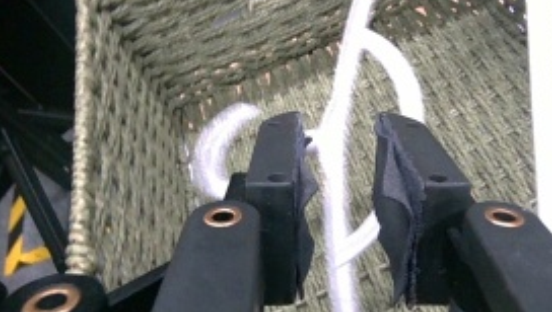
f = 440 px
[request] distance from camera to the spot at pixel (9, 73) (centimetres)? No need to be exact. Tell me briefly.
[reply] It's about 111 cm away.
[request] What's the distance from my viewpoint to the yellow-and-black hazard-striped marking (centimetres)? No need to be exact. Tell me briefly. It may not be in the frame, in which case answer skip.
[reply] I'd say 117 cm.
[request] In terms of distance to the camera, which is greater: the spot at pixel (82, 29) or the basket near (145, 37)? Tell me briefly. It may not be in the frame, in which case answer skip.
[reply] Farther: the basket near (145, 37)
[request] Distance of the spot at pixel (232, 262) from camera < 3 cm?
[reply] No.
